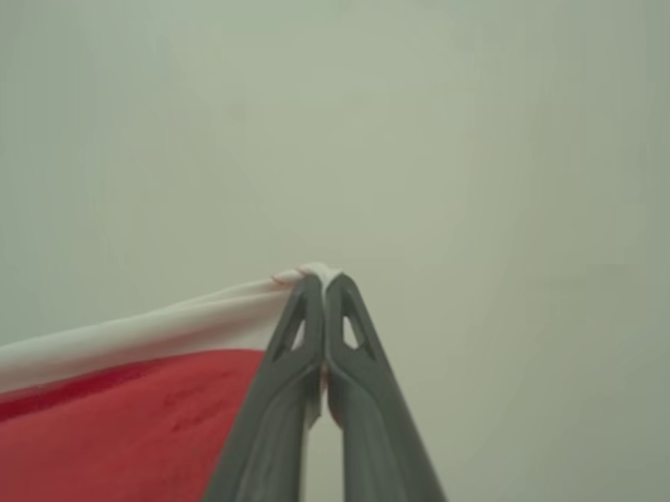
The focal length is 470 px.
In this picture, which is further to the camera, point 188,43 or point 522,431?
point 188,43

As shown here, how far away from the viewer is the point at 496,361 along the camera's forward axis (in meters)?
0.446

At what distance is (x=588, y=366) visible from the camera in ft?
1.396

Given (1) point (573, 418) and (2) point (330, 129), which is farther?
(2) point (330, 129)

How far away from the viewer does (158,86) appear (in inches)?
20.93

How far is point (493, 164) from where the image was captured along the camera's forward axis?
45.8cm

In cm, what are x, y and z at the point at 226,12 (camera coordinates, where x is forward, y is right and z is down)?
(53.1, -12.1, -26.5)

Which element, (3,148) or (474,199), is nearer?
(474,199)

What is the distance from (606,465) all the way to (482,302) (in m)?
0.190

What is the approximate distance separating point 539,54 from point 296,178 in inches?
10.72

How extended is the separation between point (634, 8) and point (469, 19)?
15.9 centimetres

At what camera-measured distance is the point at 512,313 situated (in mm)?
443

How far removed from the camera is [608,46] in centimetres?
45.3

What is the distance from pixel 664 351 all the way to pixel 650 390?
38 millimetres

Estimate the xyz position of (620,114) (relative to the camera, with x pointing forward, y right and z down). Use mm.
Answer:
(439, 273, -130)

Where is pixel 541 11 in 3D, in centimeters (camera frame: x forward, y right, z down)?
(47.1, 20.8, -24.1)

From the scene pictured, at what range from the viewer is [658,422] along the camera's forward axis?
40.2 cm

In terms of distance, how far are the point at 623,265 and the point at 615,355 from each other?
0.276 ft

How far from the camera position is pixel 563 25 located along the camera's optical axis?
0.465 metres

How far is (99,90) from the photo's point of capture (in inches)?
21.23

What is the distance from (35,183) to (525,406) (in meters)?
0.582
